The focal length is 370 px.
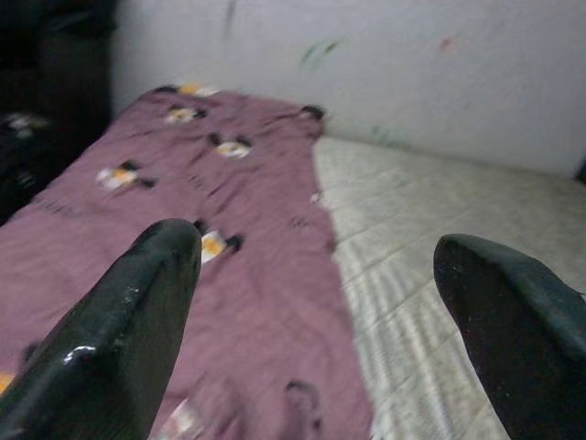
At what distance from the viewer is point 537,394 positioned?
0.06 meters

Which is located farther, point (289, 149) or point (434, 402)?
point (289, 149)

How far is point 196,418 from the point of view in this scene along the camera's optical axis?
36.2 cm

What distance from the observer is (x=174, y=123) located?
3.657ft

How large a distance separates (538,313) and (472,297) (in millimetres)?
22

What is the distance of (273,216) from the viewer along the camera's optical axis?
814 mm

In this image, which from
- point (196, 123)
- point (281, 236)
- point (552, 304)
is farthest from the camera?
point (196, 123)

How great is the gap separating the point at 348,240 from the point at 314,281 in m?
0.20

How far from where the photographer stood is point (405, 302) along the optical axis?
0.69 meters

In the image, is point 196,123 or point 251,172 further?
point 196,123

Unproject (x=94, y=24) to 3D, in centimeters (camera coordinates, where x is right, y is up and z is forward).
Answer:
(-53.6, 51.8, 99.3)

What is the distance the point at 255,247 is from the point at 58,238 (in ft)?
1.14

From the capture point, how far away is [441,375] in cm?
56.3

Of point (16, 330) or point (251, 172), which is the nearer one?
point (16, 330)

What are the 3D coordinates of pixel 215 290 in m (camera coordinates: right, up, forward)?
(-0.128, -0.116, 0.600)

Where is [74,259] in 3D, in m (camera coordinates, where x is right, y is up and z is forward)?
(-0.365, -0.069, 0.614)

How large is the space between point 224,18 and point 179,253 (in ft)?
4.38

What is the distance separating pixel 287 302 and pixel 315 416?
184mm

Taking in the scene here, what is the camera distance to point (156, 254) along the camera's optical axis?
0.08 meters

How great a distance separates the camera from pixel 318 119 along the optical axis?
1311mm

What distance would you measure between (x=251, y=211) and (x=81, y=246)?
1.096ft

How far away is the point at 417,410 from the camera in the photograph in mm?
506

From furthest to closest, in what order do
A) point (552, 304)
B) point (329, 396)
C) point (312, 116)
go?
point (312, 116) > point (329, 396) > point (552, 304)
